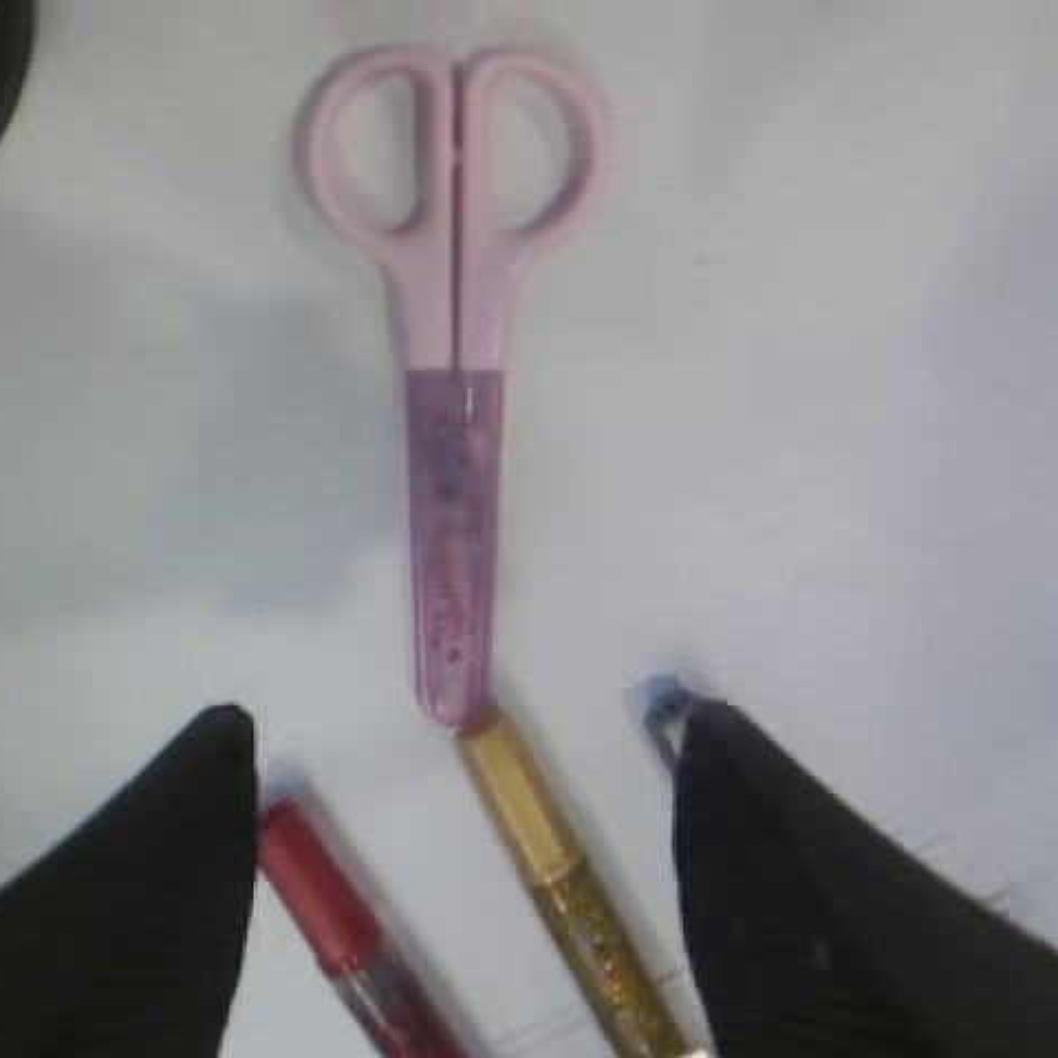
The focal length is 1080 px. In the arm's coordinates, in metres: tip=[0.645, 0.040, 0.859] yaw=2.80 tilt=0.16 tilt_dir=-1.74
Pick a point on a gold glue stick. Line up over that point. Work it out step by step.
Gold glue stick: pixel (567, 893)
Where the gripper would land: (473, 567)
Gap right in the image ≈ 0.019 m
Gap up in the image ≈ -0.062 m
Image right, in the arm's axes = (cos(yaw), sin(yaw)) = (cos(2.80), sin(2.80)) = (-0.942, 0.335)
Image up, in the arm's axes = (-sin(yaw), cos(yaw)) = (-0.335, -0.942)
Move = gap right · image right + gap up · image up = 0.019 · (-0.942, 0.335) + (-0.062) · (-0.335, -0.942) = (0.003, 0.065) m
Target = tip + move = (0.645, 0.040) + (0.003, 0.065) = (0.648, 0.105) m
Length of the move = √(0.003² + 0.065²) = 0.065 m
Lined up to begin with (within 0.02 m)? 0.065 ≥ 0.02, so no
